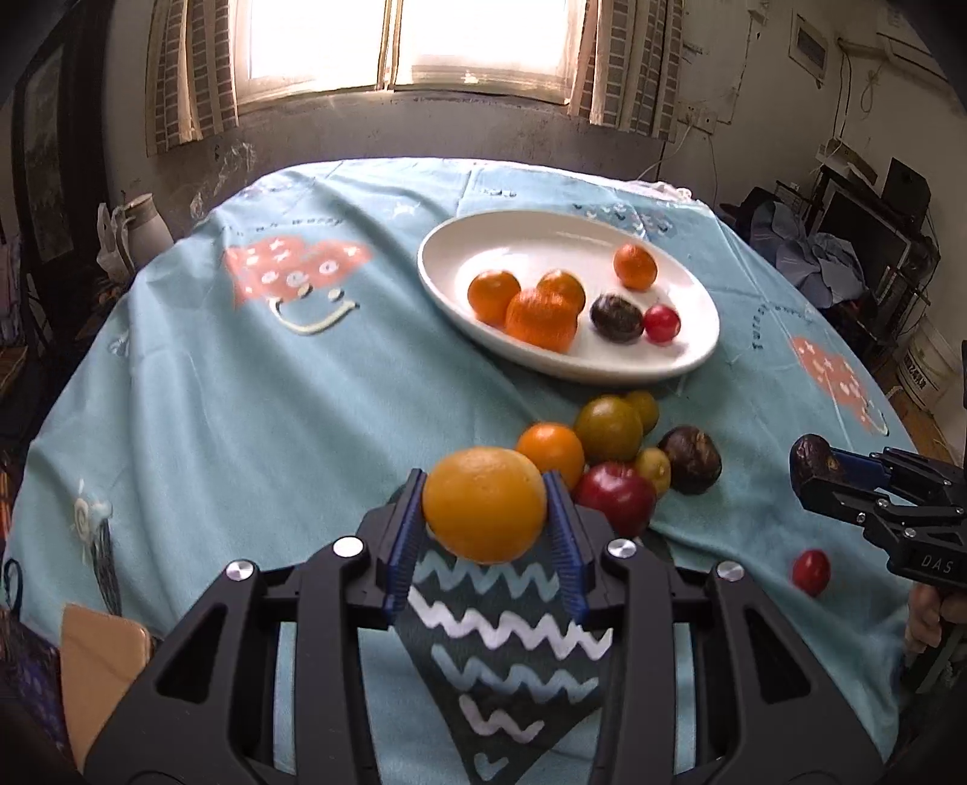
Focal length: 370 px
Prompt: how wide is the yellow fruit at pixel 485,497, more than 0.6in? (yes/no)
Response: Yes

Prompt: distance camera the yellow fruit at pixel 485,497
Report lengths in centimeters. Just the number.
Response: 9.7

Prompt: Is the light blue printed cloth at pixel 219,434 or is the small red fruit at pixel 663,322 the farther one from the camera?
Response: small red fruit

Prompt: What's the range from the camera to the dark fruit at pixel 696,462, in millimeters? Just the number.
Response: 180

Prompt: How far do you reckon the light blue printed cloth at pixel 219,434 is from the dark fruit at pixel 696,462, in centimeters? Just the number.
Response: 27.4

